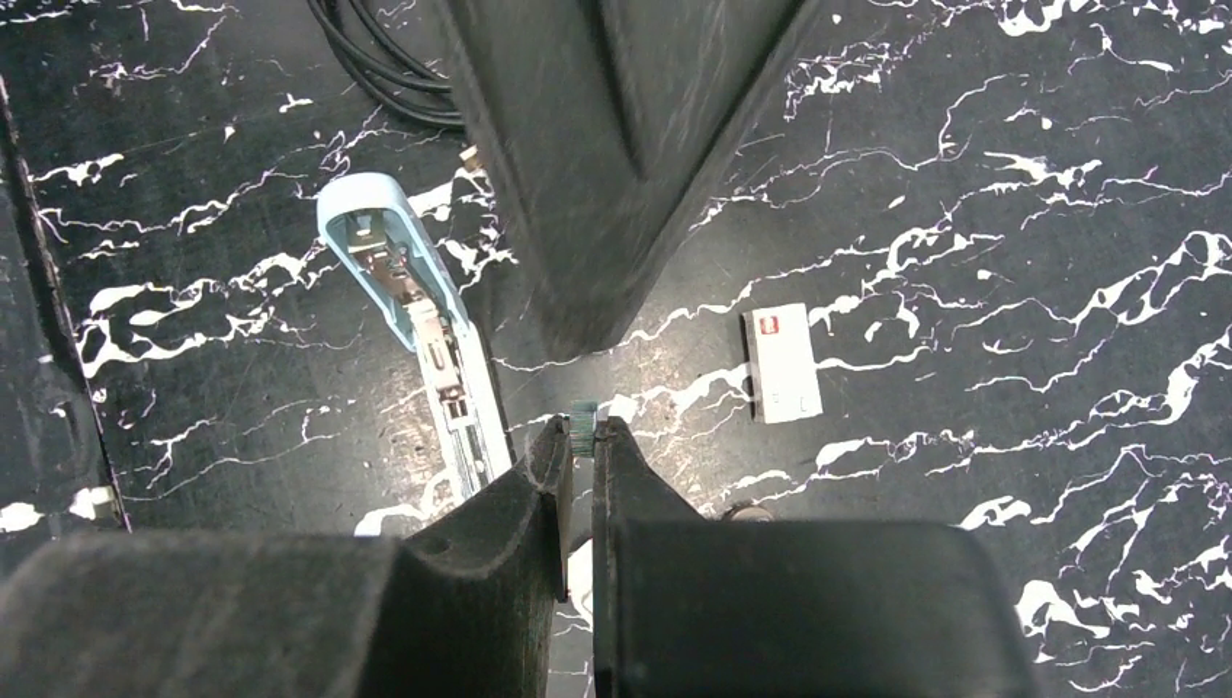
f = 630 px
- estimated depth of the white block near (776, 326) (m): 0.298
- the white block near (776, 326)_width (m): 0.030
